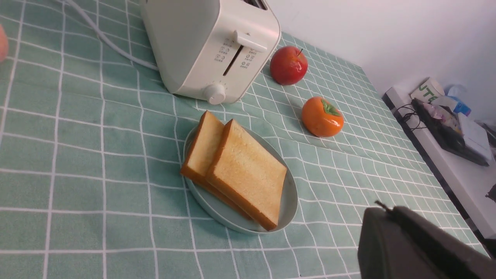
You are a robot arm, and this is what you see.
**In the camera's frame, what displacement brings the orange persimmon at pixel (322,118) to where the toast at pixel (245,173) is? Give left/right, up/down and forward/back.
A. left: 14.6 cm, up: 8.6 cm, back: 22.3 cm B. left: 14.6 cm, down: 8.6 cm, back: 22.3 cm C. right: 14.6 cm, down: 8.6 cm, back: 22.3 cm D. right: 14.6 cm, up: 8.6 cm, back: 22.3 cm**
B

**If the robot picked up the red apple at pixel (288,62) and carried it to the toast, would that object end up farther from the camera or closer to it than where it started?
A. farther B. closer**
B

**Is the red apple more than 12 cm wide from edge to edge?
A. Yes B. No**
B

**In the image, should the red apple move up or down to reach the toast?
A. up B. down**
B

